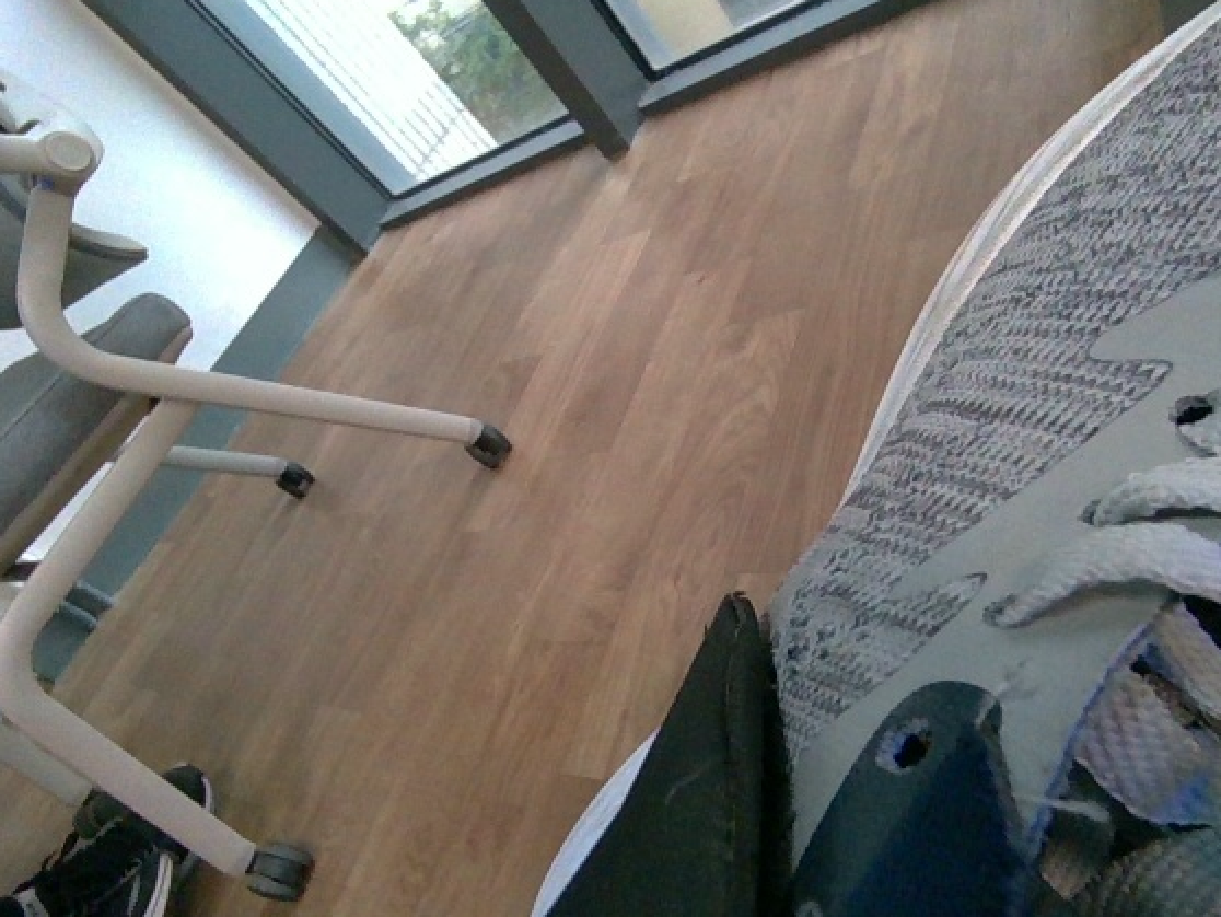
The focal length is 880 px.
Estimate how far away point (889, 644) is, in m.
0.078
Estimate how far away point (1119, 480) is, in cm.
7.6
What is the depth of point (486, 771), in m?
0.792
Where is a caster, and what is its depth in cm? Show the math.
Position in the image: (281, 869)
Endpoints: (250, 866), (306, 877)
Size in the image = √((306 - 250)² + (877 - 866)²) = 57 px
Actual size ≈ 5.3 cm
Distance = focal length × actual size / size in the image = 880 × 5.3 / 57 = 81.8 cm
